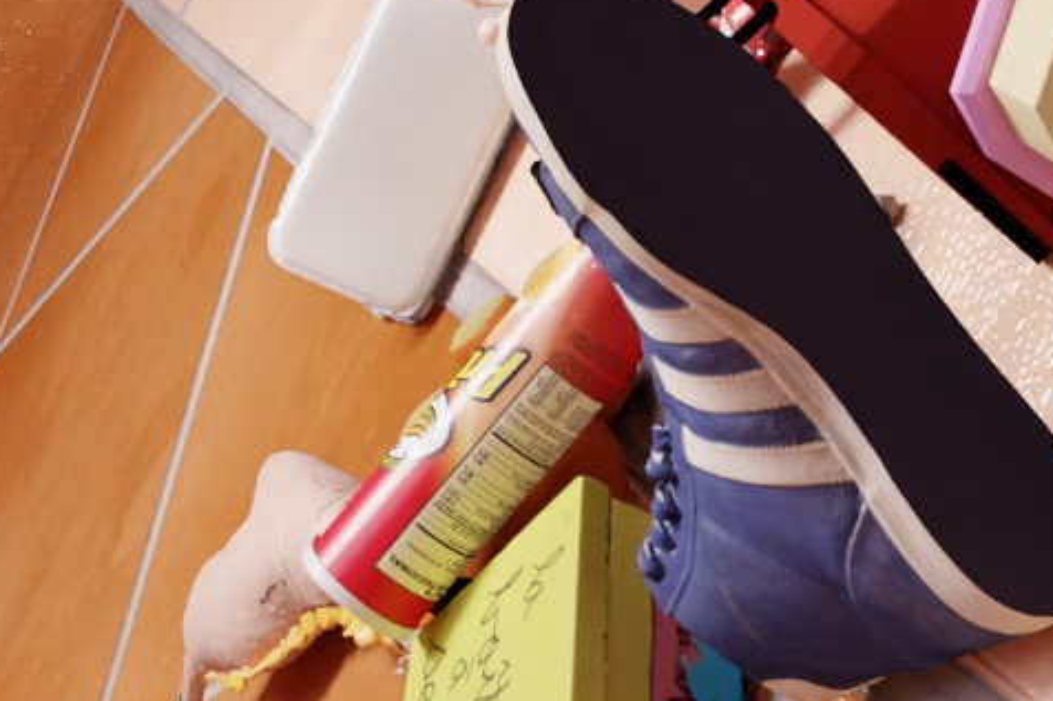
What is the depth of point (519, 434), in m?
0.787
